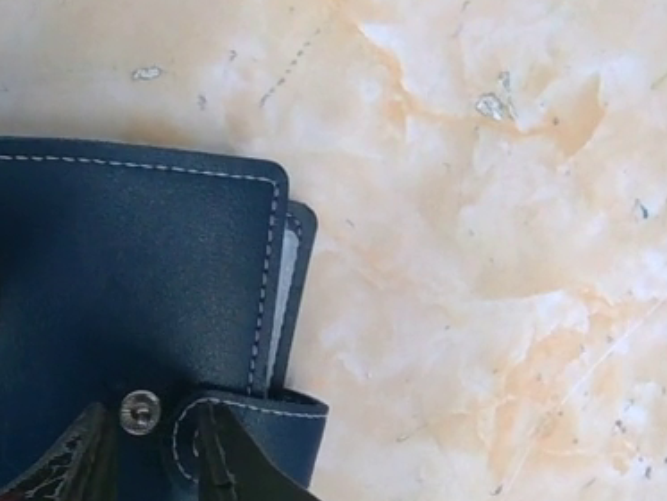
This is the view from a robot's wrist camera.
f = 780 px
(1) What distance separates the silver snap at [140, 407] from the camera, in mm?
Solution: Looks like 147 millimetres.
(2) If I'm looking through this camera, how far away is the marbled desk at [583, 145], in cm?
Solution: 21.7 centimetres, roughly.
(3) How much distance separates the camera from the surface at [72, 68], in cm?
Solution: That's 15.0 centimetres.
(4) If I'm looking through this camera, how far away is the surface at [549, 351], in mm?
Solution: It's 220 millimetres away.
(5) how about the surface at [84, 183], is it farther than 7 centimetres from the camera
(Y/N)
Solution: Y.
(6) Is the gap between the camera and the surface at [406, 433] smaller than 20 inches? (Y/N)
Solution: Y.
